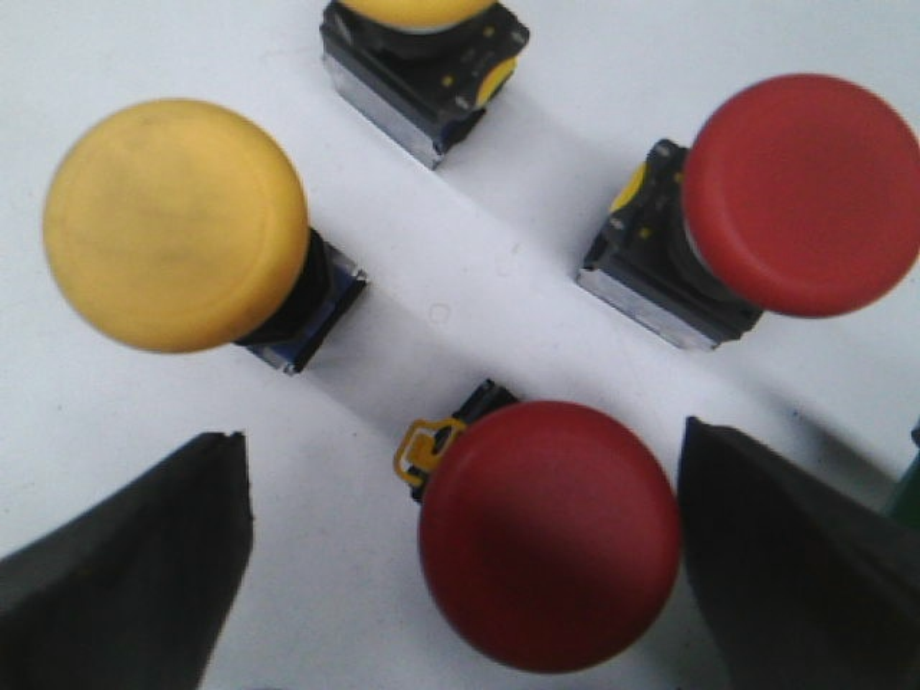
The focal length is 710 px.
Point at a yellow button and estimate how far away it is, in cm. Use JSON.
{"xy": [177, 230], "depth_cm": 10.3}
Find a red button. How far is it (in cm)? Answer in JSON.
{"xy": [551, 525], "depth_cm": 10.1}
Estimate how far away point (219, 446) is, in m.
0.108
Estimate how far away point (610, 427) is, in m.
0.105
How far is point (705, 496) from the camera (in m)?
0.099
